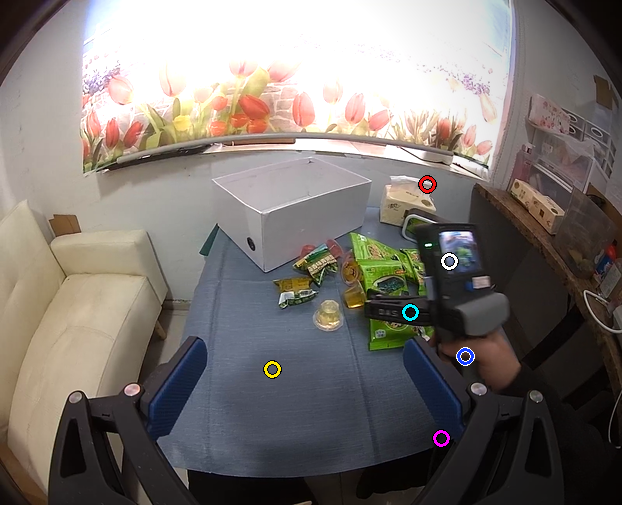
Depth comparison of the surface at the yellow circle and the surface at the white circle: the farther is the surface at the yellow circle.
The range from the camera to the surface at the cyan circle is 22.1 centimetres.
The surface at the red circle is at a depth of 51.5 centimetres.
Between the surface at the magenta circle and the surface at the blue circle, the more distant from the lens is the surface at the magenta circle.
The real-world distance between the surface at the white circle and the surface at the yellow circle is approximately 24.6 centimetres.
